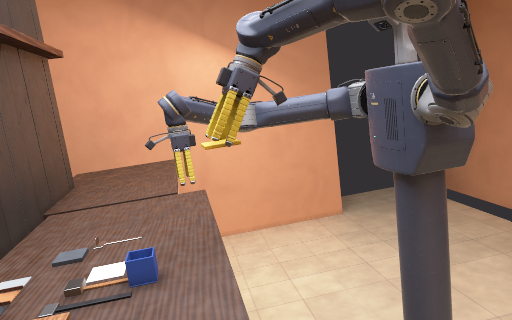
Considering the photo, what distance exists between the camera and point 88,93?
11.269 feet

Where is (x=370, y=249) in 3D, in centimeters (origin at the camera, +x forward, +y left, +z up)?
(315.4, -91.3, -71.3)

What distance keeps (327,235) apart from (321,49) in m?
1.752

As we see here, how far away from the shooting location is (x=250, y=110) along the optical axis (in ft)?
4.800

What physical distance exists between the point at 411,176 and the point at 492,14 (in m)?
3.118

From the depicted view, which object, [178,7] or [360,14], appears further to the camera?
[178,7]

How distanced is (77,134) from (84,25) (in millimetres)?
929

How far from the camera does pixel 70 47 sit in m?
3.355

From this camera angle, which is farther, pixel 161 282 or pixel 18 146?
pixel 18 146

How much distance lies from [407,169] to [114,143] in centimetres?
296.3

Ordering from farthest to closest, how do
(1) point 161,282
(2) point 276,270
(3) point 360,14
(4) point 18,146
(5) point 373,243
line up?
(5) point 373,243, (2) point 276,270, (4) point 18,146, (1) point 161,282, (3) point 360,14

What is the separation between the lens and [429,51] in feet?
2.256

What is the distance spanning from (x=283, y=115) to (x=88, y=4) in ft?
8.819

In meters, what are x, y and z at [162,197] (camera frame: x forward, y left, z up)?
(1.935, 0.457, -0.183)

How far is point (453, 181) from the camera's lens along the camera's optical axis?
4.339 meters

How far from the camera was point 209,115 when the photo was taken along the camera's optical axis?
51.98 inches

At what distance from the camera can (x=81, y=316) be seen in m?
0.900

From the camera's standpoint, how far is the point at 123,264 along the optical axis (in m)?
1.161

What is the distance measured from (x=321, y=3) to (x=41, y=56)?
2.114 meters

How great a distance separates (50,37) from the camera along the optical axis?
3.314 meters

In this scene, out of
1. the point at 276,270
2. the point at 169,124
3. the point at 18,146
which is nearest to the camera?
the point at 169,124

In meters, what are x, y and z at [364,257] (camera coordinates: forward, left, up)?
(3.028, -0.830, -0.746)

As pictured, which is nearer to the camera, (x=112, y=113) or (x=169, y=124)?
(x=169, y=124)
